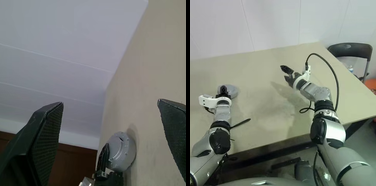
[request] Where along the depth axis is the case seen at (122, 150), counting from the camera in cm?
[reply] 31.0 cm
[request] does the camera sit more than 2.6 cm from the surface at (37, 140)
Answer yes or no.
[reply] yes
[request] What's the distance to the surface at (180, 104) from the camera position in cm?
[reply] 8.2 cm
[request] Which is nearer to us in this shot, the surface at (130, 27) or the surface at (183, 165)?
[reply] the surface at (183, 165)
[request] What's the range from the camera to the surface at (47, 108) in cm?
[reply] 8.5 cm
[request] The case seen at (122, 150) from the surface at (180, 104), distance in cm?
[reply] 25.5 cm
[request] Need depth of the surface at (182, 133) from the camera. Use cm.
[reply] 7.4 cm
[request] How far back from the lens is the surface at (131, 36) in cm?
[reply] 61.1 cm
